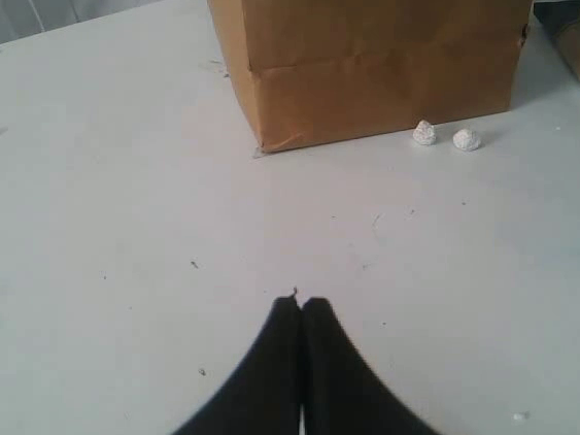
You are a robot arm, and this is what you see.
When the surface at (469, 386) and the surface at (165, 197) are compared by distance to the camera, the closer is the surface at (469, 386).
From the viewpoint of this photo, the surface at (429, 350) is 269 mm away.
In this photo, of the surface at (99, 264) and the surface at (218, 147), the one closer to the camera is the surface at (99, 264).
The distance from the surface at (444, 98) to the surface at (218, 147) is 189 mm.
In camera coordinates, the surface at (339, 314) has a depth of 291 mm.
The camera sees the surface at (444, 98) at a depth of 401 mm.
